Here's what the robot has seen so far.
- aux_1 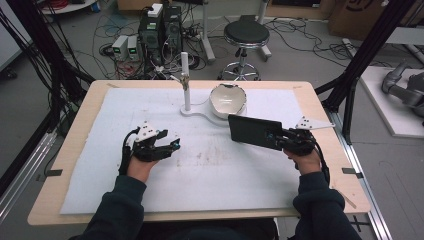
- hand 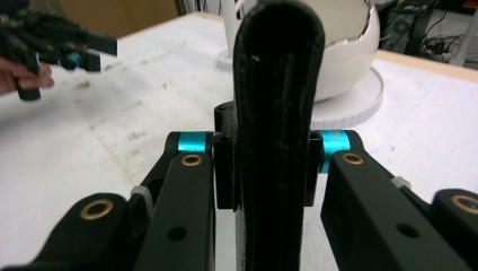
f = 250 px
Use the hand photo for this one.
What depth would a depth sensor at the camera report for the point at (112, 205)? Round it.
roughly 6 centimeters
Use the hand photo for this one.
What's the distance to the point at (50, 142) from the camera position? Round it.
roughly 31 centimeters
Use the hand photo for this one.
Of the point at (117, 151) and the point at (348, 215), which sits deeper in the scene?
the point at (117, 151)
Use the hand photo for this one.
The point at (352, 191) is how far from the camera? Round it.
roughly 6 centimeters
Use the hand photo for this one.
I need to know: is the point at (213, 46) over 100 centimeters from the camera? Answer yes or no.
no
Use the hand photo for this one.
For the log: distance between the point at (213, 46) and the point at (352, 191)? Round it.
roughly 46 centimeters
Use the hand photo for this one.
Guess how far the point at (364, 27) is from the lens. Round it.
roughly 22 centimeters
